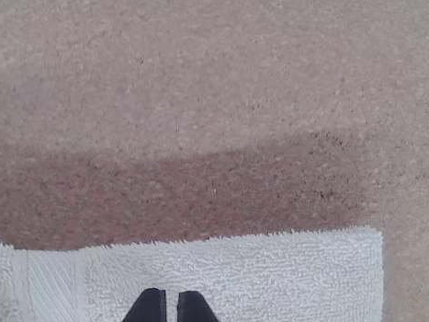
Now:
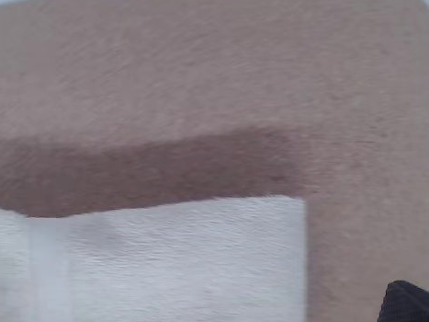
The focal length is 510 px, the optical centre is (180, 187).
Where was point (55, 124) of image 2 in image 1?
[0, 125]
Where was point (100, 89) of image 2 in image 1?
[65, 70]
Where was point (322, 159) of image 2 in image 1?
[381, 170]
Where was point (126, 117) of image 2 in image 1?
[105, 112]
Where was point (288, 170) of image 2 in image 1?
[338, 186]
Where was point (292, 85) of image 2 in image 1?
[342, 65]
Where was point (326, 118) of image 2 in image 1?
[385, 112]
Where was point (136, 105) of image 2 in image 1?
[119, 93]
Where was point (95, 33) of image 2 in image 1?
out of view
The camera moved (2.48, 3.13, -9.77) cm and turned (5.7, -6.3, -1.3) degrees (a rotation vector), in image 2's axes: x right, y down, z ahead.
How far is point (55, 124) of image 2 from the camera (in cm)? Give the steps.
In image 1: (0, 125)
Lens distortion: too large to triangulate
Depth ≈ 30.1 cm
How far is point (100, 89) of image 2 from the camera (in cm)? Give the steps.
In image 1: (65, 70)
Lens distortion: too large to triangulate
Depth ≈ 30.1 cm
